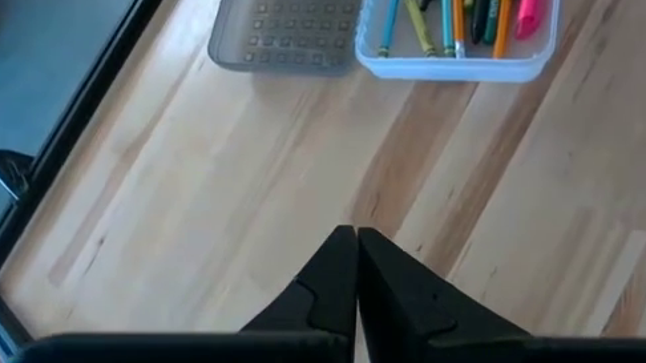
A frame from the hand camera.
Question: How far off is the surface at column 133, row 214 from whoever took this picture?
Answer: 407 mm

Question: What depth would a depth sensor at the camera report for the surface at column 348, row 188?
Answer: 330 mm

Question: Check: the surface at column 109, row 323 nearer than 500 mm to camera? Reply YES or NO.
Answer: YES

Question: Depth check: which is nearer the camera, the surface at column 89, row 273 or the surface at column 592, row 1?
Answer: the surface at column 592, row 1

Question: Find the distance between the surface at column 521, row 67 and the camera.
Answer: 277 mm

Question: how far between the surface at column 521, row 67 and the surface at column 133, row 214
Answer: 351 mm

